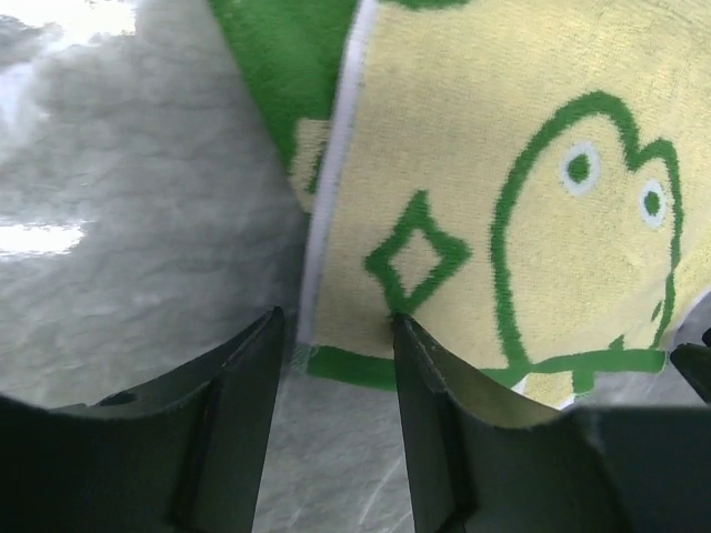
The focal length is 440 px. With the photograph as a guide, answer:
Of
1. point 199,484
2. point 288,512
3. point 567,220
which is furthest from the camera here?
point 288,512

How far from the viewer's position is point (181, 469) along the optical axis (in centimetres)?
6.6

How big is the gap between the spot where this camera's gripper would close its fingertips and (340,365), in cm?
1.9

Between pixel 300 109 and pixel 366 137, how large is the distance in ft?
0.066

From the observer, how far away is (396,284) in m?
0.144

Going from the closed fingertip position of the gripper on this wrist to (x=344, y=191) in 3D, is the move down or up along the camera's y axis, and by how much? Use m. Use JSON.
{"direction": "up", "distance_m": 0.041}

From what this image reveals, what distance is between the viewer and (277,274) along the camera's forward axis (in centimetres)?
14.7

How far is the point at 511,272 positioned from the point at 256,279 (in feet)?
0.299

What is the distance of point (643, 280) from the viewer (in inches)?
7.63

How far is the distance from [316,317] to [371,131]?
0.062 m

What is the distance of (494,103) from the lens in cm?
13.8

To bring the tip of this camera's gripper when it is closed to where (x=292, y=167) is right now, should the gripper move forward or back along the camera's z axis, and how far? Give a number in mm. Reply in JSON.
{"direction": "back", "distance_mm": 22}

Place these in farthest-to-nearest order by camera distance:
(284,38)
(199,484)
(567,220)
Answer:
(567,220)
(284,38)
(199,484)

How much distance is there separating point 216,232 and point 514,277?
10.6 cm

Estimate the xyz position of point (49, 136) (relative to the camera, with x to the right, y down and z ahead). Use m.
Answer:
(-0.078, -0.034, 0.110)

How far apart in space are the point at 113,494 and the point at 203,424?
2.2 centimetres

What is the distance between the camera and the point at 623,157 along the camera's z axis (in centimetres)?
16.7

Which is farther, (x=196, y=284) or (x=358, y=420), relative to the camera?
(x=358, y=420)

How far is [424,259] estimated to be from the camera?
0.471 feet

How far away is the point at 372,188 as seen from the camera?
0.131 metres

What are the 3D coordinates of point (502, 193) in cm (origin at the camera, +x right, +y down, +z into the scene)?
(5.2, -2.6, 15.0)

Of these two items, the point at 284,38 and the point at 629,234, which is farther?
the point at 629,234

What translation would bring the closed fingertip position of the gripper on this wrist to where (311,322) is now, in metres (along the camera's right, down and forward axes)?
(-0.008, 0.000, -0.001)

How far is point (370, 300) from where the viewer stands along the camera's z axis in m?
0.145

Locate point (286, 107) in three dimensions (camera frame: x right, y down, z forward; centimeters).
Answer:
(-1.8, -4.4, 11.7)

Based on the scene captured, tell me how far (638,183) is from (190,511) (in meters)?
0.191

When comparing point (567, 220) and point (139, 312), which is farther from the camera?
point (567, 220)
